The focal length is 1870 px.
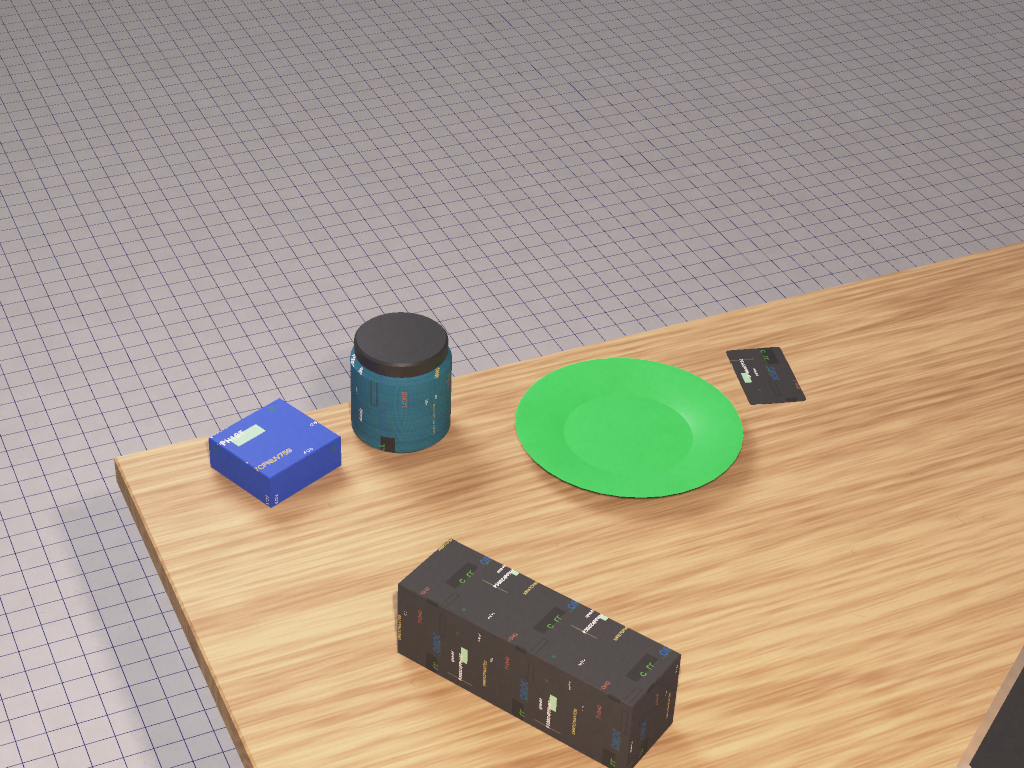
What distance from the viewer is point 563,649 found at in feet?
4.391

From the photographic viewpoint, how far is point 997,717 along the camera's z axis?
51.58 inches

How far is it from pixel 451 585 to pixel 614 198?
2.430 meters

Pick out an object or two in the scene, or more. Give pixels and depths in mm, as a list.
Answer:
- jar (401, 382): 1579 mm
- plate (629, 427): 1664 mm

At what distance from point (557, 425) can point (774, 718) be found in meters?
0.376

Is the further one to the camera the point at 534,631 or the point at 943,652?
the point at 943,652

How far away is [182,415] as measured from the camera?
10.245ft

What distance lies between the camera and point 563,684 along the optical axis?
4.362ft

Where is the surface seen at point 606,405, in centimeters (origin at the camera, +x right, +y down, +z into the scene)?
(8.6, 1.9, 168.9)

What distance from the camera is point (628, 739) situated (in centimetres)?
131.6

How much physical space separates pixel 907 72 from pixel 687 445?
281.3 centimetres

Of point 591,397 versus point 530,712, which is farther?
point 591,397

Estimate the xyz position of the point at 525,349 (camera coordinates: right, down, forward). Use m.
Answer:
(0.024, -0.061, 3.314)

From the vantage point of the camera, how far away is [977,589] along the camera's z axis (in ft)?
4.970

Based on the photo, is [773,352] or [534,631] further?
[773,352]

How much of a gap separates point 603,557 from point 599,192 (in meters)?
2.300

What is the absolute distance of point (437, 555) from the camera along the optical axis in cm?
141.5

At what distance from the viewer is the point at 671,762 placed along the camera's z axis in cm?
135.2
